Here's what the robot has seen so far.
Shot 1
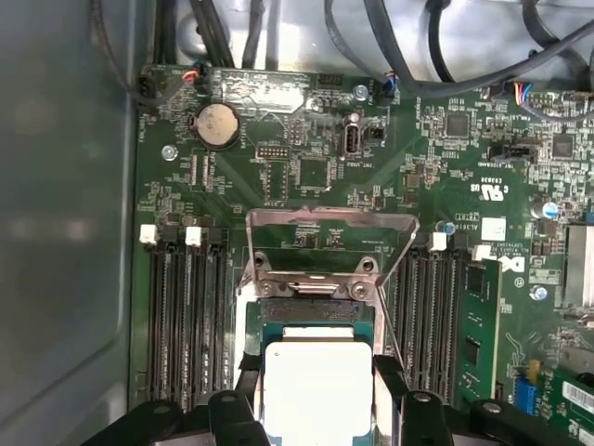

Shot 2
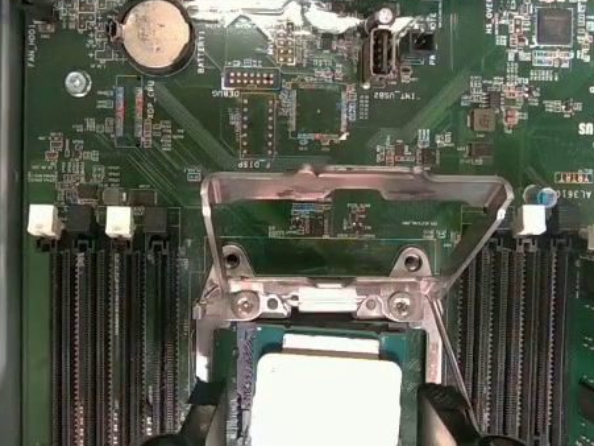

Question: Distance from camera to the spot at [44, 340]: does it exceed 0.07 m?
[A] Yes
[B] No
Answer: A

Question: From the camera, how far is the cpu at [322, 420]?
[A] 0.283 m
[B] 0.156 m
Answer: B

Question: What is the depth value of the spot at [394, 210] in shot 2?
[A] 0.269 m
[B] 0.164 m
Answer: B

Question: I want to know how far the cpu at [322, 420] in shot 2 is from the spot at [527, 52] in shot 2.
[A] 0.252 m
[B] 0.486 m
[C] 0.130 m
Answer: C

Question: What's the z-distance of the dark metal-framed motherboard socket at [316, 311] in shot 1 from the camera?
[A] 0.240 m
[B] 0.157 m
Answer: B

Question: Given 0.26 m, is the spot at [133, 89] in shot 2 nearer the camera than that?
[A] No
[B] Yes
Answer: B

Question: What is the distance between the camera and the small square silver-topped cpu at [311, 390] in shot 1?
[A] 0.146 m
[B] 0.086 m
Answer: A

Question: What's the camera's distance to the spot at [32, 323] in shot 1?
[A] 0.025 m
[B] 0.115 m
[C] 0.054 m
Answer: B

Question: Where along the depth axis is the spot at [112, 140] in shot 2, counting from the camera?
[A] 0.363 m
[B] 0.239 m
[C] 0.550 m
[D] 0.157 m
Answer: D

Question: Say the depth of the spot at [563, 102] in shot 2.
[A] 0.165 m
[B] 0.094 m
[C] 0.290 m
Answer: A

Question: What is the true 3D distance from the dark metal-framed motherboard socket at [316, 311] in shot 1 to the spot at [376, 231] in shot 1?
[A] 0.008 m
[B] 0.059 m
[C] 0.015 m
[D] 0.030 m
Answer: B

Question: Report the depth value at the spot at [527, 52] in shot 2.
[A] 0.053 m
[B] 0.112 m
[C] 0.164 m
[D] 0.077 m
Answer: C

